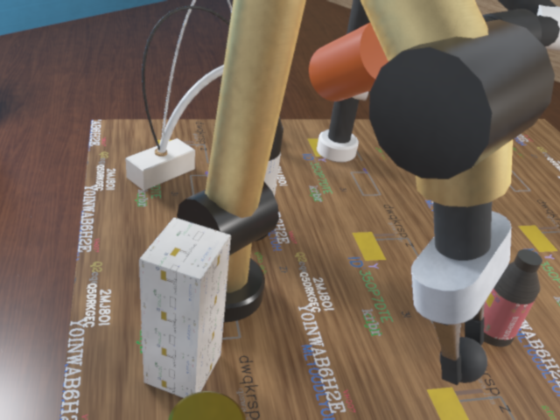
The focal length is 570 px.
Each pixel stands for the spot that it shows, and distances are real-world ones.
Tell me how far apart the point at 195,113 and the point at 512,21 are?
89.03 inches

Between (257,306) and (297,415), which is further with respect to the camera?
(257,306)

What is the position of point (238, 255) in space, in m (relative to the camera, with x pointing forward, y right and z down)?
(0.736, -0.054, 0.059)

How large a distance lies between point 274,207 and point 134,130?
53.2cm

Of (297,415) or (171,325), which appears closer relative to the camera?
(171,325)

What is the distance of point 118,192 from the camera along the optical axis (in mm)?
978

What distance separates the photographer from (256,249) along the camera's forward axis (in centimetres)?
90.0

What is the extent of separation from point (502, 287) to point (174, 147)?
592mm

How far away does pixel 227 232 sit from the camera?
67.8 centimetres

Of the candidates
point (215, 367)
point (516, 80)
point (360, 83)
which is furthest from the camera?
point (215, 367)

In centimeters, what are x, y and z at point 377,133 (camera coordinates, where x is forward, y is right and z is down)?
(41.2, 6.9, -5.4)

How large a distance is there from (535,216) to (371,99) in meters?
0.779

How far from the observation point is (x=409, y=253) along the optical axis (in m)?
0.939

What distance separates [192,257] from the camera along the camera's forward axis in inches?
22.62

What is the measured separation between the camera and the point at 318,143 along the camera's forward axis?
1.158m

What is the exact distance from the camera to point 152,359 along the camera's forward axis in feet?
2.129

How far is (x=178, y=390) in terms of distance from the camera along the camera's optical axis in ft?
2.188
